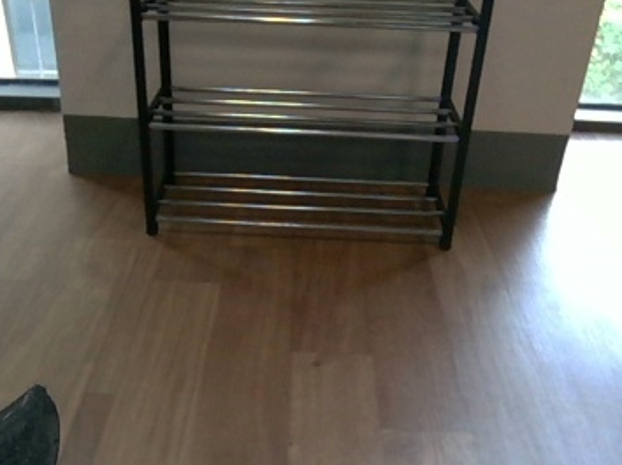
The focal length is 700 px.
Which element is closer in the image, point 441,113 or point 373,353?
point 373,353

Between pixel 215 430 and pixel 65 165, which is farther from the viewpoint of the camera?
pixel 65 165

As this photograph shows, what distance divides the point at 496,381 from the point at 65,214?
2.475ft

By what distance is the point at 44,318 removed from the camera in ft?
3.032

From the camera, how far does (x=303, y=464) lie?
733 millimetres

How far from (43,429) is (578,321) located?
38.04 inches

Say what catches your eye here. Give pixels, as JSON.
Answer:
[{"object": "grey baseboard", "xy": [520, 157]}]

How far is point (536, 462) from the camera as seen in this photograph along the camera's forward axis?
2.461 ft

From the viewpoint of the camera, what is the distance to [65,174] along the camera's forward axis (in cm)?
132.3

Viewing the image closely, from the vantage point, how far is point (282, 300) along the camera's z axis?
0.981 m

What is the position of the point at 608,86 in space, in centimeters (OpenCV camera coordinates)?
(74.6, -36.5, 181.4)

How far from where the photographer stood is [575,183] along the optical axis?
134.1 cm

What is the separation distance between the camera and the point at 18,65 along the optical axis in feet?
6.163

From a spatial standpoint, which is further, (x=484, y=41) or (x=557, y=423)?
(x=484, y=41)

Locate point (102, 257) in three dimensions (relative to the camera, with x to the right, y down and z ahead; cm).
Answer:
(-32.2, 3.8, 106.7)

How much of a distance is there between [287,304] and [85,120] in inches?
23.10

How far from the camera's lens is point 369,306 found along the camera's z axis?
98.1cm

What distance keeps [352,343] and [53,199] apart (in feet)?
2.090
